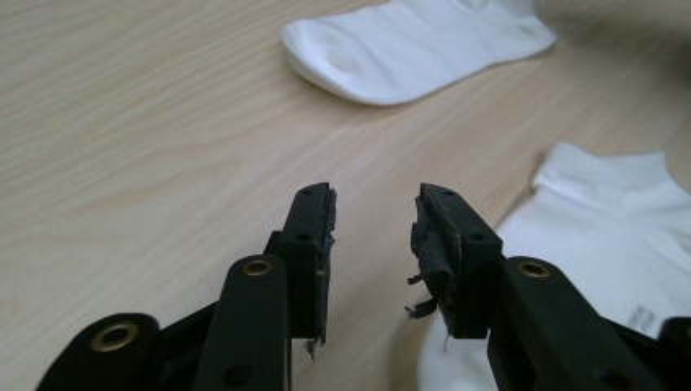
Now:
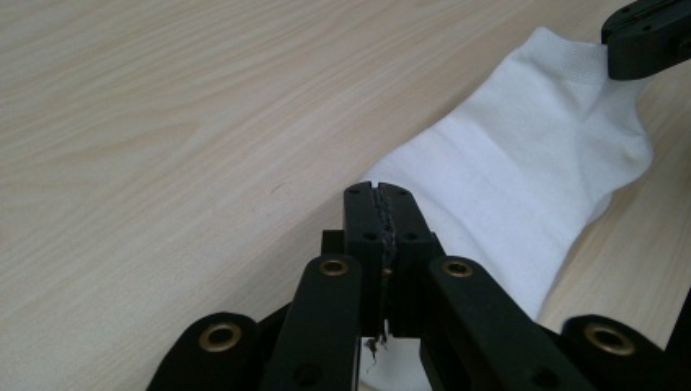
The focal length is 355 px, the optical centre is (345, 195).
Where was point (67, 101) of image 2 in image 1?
[96, 136]
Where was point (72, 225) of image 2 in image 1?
[97, 291]
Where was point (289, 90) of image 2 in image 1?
[344, 118]
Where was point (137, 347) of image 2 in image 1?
out of view
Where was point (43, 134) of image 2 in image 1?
[68, 175]
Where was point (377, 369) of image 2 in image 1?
out of view
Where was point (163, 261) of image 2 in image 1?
hidden
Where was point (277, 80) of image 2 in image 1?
[330, 107]
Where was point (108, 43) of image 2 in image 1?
[142, 66]
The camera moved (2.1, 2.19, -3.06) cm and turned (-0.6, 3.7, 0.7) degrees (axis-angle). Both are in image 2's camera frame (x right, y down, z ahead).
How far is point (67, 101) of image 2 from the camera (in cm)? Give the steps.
Same point in image 1: (96, 136)
Lens distortion: small
Without the rotation = (96, 136) rotated by (0.6, -3.7, -0.7) degrees = (59, 132)
Disparity in y = 132 - 101 = 31 px
Pixels from centre = 132 - 195 = -63 px
Depth = (focal length * move down - pixels from centre * move ahead) / disparity = (355 * 2.19 - (-63) * (-3.06)) / 31 = (777.45 - 192.78) / 31 = 584.67 / 31 = 18.9 cm
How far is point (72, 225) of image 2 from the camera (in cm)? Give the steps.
Same point in image 1: (97, 291)
Lens distortion: small
Without the rotation = (97, 291) rotated by (0.6, -3.7, -0.7) degrees = (63, 295)
Disparity in y = 295 - 225 = 70 px
Pixels from centre = 295 - 195 = 100 px
Depth = (focal length * move down - pixels from centre * move ahead) / disparity = (355 * 2.19 - 100 * (-3.06)) / 70 = (777.45 - (-306)) / 70 = 1083.45 / 70 = 15.5 cm
